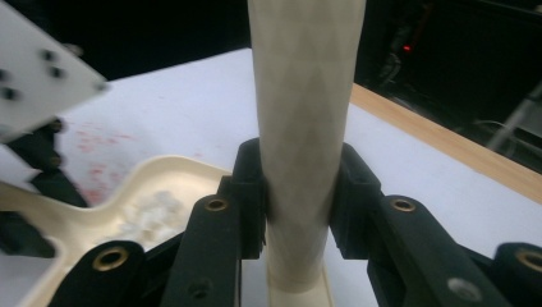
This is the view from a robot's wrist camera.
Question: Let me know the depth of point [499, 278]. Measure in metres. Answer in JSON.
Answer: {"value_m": 0.058}

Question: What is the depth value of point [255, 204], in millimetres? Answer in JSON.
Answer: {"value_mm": 78}

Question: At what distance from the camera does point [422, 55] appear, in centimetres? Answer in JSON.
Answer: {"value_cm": 167.0}

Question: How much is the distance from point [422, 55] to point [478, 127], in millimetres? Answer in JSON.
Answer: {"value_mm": 533}

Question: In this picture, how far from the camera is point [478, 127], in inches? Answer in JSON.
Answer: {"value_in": 57.3}

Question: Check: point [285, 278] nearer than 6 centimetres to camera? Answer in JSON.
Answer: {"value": false}

